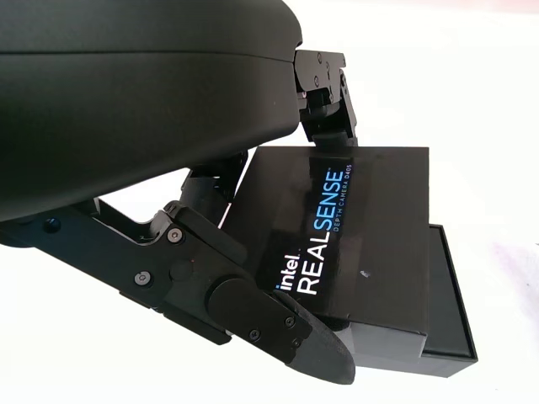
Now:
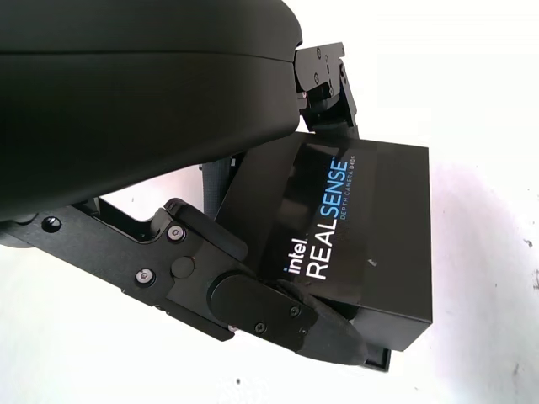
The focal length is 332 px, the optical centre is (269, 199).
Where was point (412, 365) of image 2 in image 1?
[494, 368]
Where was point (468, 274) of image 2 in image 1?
[510, 279]
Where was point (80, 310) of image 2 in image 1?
[178, 371]
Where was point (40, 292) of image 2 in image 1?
[135, 361]
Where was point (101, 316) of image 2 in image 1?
[200, 373]
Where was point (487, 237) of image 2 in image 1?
[513, 246]
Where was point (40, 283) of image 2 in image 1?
[133, 352]
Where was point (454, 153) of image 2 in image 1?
[461, 182]
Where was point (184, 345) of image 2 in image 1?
[287, 386]
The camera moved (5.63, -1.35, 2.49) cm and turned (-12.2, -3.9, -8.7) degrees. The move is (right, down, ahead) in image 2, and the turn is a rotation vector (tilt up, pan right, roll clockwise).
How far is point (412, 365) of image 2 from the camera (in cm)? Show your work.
In image 1: (494, 368)
Lens distortion: small
Without the rotation = (494, 368) rotated by (12.2, 3.9, 8.7) degrees = (484, 323)
Shift in x = 484 - 412 = 72 px
Pixels from centre = 484 - 269 = 215 px
Depth = (focal length * move right - pixels from centre * move ahead) / shift = (332 * 5.63 - 215 * 2.49) / 72 = (1869.16 - 535.35) / 72 = 1333.81 / 72 = 18.5 cm
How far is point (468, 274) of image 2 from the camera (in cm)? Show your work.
In image 1: (510, 279)
Lens distortion: small
Without the rotation = (510, 279) rotated by (12.2, 3.9, 8.7) degrees = (525, 247)
Shift in x = 525 - 468 = 57 px
Pixels from centre = 525 - 269 = 256 px
Depth = (focal length * move right - pixels from centre * move ahead) / shift = (332 * 5.63 - 256 * 2.49) / 57 = (1869.16 - 637.44) / 57 = 1231.72 / 57 = 21.6 cm
